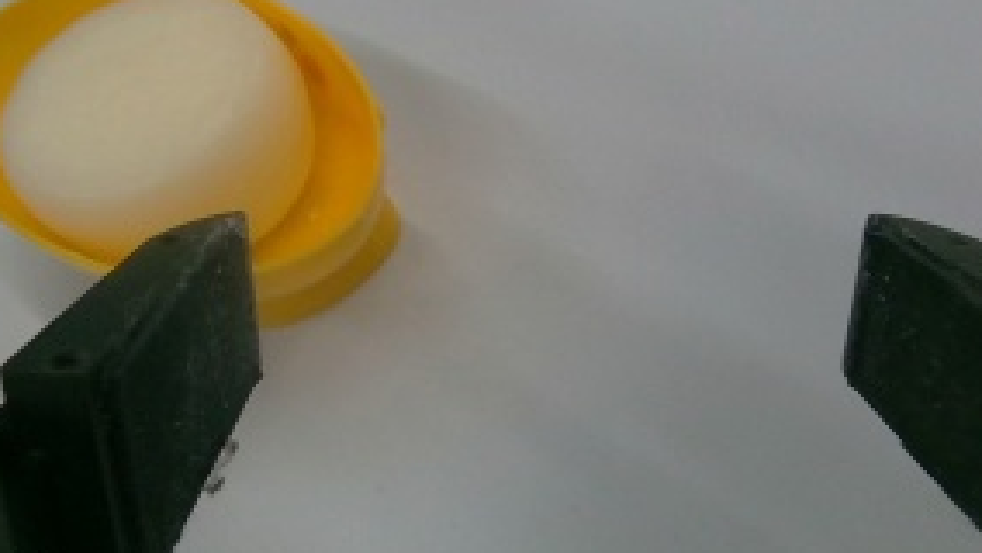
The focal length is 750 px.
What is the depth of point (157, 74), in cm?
15.9
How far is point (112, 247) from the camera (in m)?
0.153
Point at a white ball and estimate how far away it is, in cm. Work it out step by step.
Pixel: (157, 119)
Opposite edges: (2, 139), (307, 99)
Size in pixels = √((307 - 2)² + (139 - 99)²) = 308 px
Actual size ≈ 6.3 cm
Depth = focal length · actual size / size in pixels = 750 · 6.3 / 308 = 15.3 cm
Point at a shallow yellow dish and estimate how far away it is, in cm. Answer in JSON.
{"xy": [333, 240], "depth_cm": 15.3}
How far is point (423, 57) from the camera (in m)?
0.239
